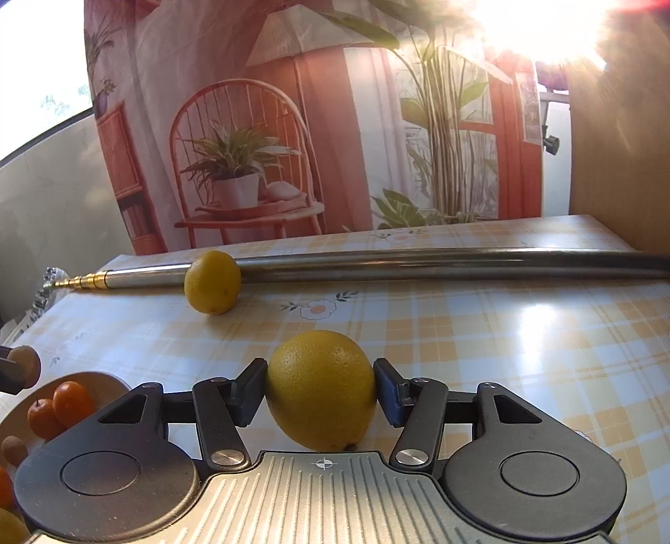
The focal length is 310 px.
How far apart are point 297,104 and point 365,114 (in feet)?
0.495

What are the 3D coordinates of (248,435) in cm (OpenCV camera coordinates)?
(-4.2, 8.3, 16.6)

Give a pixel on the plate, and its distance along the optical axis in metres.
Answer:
(104, 383), 0.184 metres

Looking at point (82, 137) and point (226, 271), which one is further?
point (82, 137)

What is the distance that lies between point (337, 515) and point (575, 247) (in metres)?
0.382

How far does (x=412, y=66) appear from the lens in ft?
1.556

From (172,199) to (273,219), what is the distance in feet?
1.094

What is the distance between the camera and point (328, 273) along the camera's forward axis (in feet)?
0.951

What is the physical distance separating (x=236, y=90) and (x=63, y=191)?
0.941m

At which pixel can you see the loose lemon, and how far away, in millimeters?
(212, 282), 265 millimeters

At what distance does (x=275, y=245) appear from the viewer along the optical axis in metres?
0.431

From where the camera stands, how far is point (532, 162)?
48.5 cm

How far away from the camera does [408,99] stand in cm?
51.7

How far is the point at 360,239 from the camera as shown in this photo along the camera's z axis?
1.277 feet

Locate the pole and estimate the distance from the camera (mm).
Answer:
(418, 265), 263 mm

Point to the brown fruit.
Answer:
[27,364]

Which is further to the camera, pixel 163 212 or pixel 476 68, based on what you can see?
pixel 163 212

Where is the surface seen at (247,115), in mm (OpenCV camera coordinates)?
(-170, -409, 627)

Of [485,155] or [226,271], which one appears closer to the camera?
[226,271]

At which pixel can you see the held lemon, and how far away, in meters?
(321, 386), 0.112 meters

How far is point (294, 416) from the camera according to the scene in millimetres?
113

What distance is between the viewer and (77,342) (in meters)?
0.292
